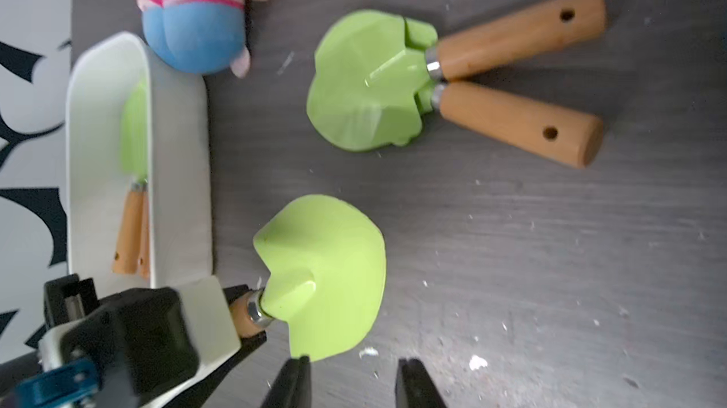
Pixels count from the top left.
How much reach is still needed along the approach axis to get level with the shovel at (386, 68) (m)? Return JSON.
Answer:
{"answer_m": 0.177}
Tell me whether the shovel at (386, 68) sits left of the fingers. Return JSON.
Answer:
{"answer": false}
